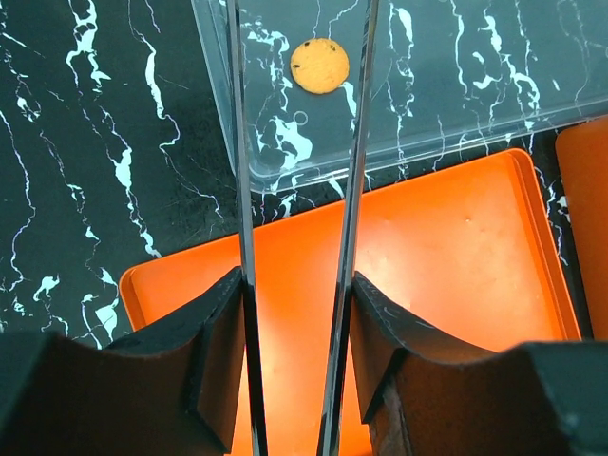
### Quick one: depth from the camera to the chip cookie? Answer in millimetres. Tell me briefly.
It's 272 mm away.

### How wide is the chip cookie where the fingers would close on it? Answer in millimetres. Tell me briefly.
Maybe 41 mm.

